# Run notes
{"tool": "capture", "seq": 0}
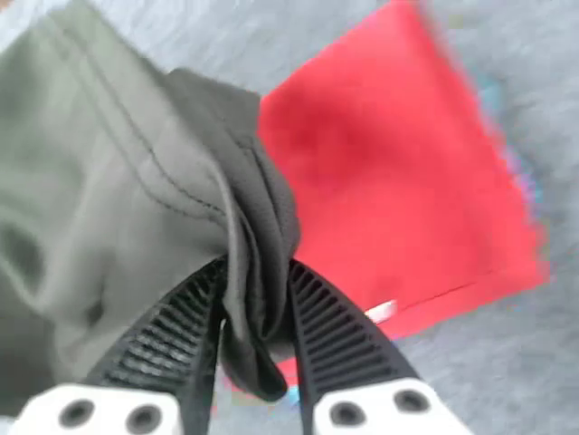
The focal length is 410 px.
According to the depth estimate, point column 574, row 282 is 233 mm from the camera.
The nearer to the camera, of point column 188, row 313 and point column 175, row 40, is point column 188, row 313.
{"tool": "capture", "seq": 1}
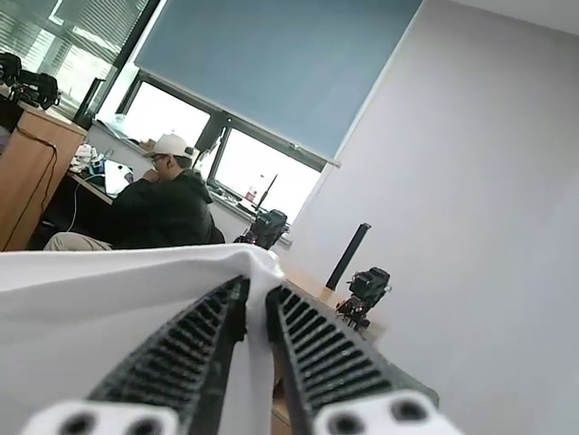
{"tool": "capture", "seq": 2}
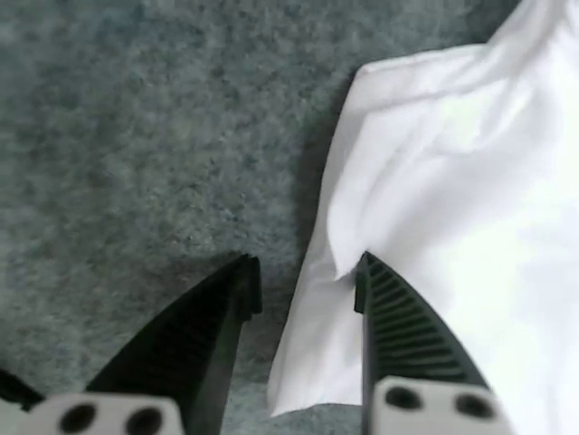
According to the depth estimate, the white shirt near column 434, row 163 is 107 mm from the camera.
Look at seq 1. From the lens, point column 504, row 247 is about 1880 mm away.
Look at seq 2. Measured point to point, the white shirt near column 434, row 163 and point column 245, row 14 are 59 mm apart.
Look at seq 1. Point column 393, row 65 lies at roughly 2118 mm from the camera.
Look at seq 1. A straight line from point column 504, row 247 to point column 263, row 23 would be 1736 mm long.
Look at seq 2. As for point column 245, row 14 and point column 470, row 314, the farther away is point column 470, row 314.
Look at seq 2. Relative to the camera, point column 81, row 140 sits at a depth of 106 mm.
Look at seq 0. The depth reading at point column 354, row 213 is 247 mm.
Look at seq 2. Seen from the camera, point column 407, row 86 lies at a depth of 96 mm.
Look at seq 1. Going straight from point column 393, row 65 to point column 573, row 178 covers 982 mm.
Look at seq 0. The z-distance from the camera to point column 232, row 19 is 289 mm.
